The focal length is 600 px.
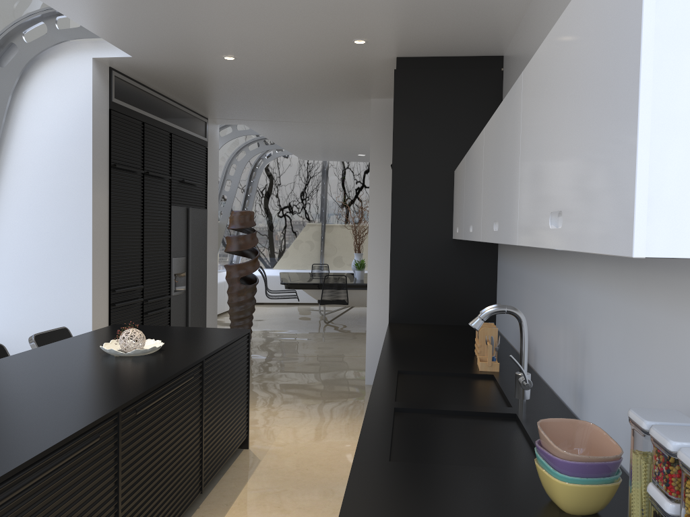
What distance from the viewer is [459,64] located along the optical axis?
14.8 feet

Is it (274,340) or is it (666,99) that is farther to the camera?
(274,340)

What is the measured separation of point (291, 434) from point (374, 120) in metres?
3.17

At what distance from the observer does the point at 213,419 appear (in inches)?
137

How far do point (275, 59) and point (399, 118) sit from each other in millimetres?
1087

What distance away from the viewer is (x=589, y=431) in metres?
1.61

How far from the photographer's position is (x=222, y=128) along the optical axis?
9.25 meters

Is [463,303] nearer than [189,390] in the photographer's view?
No

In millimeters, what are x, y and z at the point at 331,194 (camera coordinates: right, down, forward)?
(-294, -1353, 12698)

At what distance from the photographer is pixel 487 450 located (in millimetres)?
1973

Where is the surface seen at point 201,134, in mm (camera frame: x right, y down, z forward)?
(-1735, -1498, 7240)

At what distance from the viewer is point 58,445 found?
75.8 inches

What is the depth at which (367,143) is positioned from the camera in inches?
355

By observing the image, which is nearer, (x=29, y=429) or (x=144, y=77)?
(x=29, y=429)

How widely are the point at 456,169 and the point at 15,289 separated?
12.1 feet

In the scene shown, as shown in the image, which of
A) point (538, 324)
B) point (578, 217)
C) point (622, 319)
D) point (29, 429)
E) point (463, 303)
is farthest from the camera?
point (463, 303)

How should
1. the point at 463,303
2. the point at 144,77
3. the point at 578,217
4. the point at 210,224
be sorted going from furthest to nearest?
the point at 210,224, the point at 144,77, the point at 463,303, the point at 578,217

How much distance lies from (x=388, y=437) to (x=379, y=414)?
26cm

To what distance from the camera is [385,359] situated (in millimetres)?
3298

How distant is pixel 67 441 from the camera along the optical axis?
1.98 metres

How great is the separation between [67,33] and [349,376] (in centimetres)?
416

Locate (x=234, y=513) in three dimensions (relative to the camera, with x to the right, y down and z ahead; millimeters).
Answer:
(-606, 1398, 3267)

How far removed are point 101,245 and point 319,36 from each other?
246 centimetres
